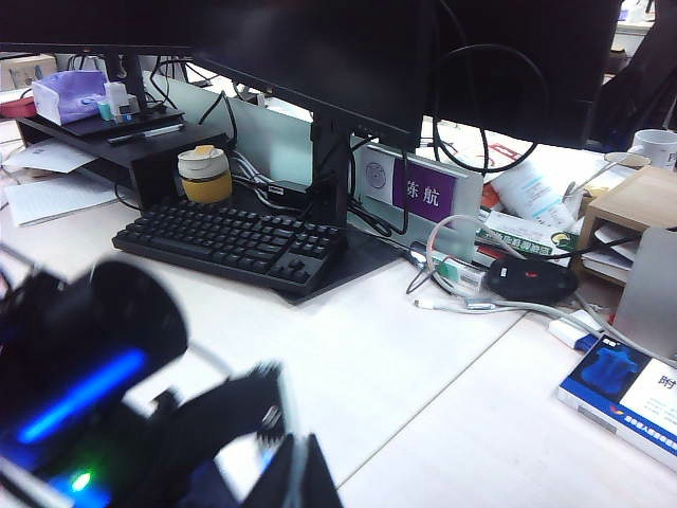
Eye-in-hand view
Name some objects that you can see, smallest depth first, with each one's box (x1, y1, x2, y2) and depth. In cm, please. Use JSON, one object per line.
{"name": "black computer monitor", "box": [196, 0, 433, 149], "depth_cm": 48.9}
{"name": "blue and white box", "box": [557, 337, 677, 471], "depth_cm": 49.6}
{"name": "black computer monitor", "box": [438, 0, 621, 148], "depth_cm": 56.9}
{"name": "white paper", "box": [582, 252, 633, 282], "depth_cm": 61.1}
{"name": "white paper", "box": [594, 223, 639, 261], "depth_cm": 61.5}
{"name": "white cable", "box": [415, 300, 602, 339], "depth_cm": 65.0}
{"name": "black keyboard", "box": [112, 201, 344, 295], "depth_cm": 69.3}
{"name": "purple name plate", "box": [392, 159, 456, 222], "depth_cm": 69.6}
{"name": "white paper", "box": [358, 149, 395, 204], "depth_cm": 75.2}
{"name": "yellow cup", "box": [178, 145, 233, 203], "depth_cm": 81.1}
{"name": "purple tissue pack", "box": [32, 70, 107, 125], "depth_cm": 91.4}
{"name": "white paper", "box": [5, 174, 116, 226], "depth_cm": 94.1}
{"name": "white paper", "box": [4, 139, 96, 174], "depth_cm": 99.3}

